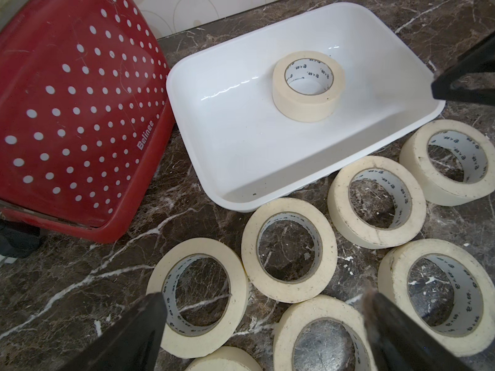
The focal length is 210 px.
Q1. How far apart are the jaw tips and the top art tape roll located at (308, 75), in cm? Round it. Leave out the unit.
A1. 38

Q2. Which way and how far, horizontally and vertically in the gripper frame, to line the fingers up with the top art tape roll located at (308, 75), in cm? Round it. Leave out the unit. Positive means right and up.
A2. [8, 8]

